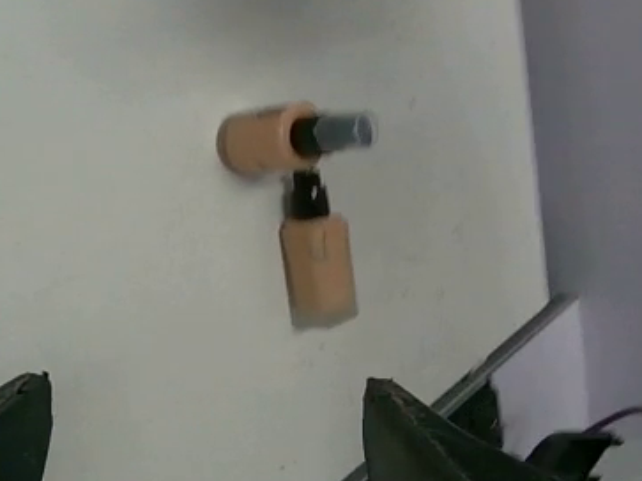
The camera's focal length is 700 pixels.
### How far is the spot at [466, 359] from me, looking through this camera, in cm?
Its depth is about 62.8 centimetres.

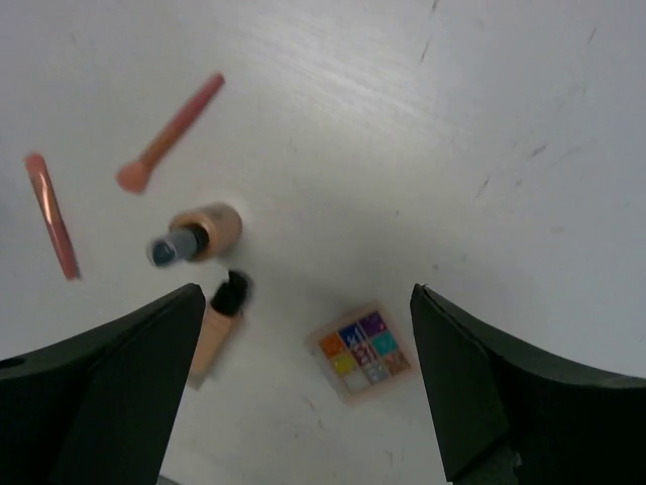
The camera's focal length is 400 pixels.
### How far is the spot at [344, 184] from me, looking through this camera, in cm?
Its depth is about 30.1 centimetres.

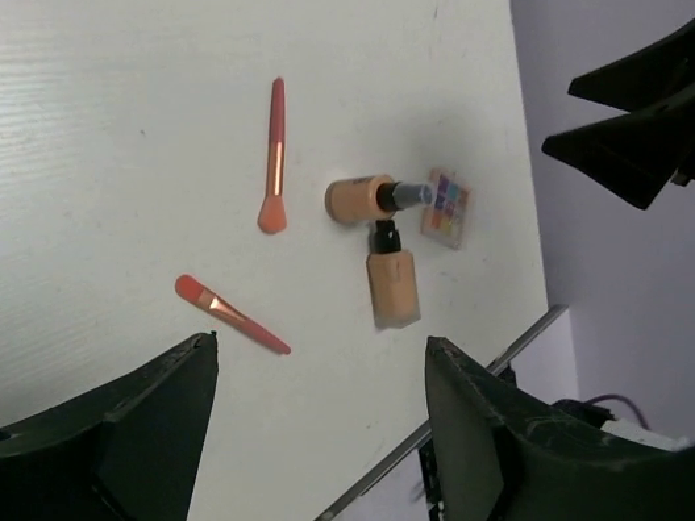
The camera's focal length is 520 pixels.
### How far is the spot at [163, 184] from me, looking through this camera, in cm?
Its depth is about 34.1 centimetres.

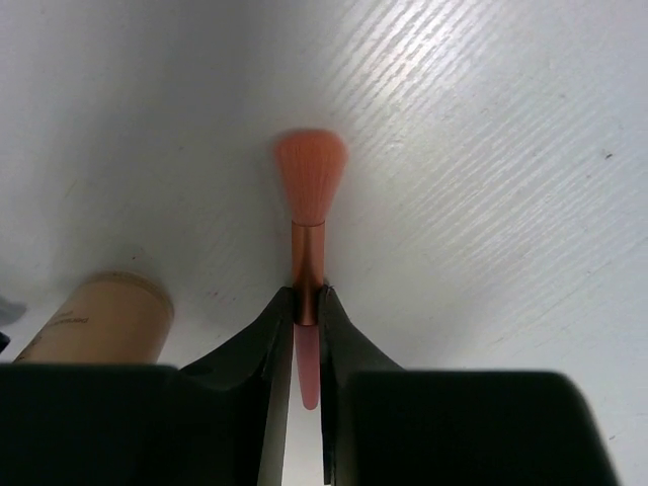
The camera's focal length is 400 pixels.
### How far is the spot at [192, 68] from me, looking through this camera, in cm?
Its depth is about 10.9 centimetres.

